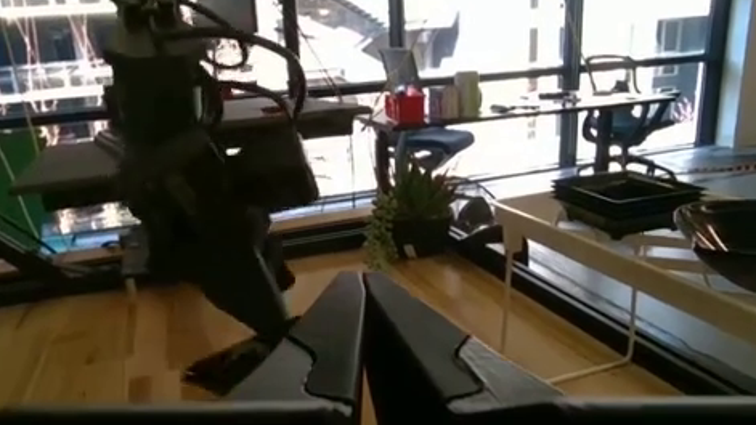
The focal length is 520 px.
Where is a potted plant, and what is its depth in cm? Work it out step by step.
Location: (410, 218)
Endpoints: (402, 256), (420, 168)
Apparent span = √((420 - 402)² + (256 - 168)²) = 90 px
Real span ≈ 11.9 cm
Distance from the camera = focal length · real span / apparent span = 520 · 11.9 / 90 = 68.8 cm
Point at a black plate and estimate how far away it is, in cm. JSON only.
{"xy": [755, 238], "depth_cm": 22.7}
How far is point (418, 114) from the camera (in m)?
2.466
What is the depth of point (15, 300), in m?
0.637
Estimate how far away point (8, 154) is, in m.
2.851
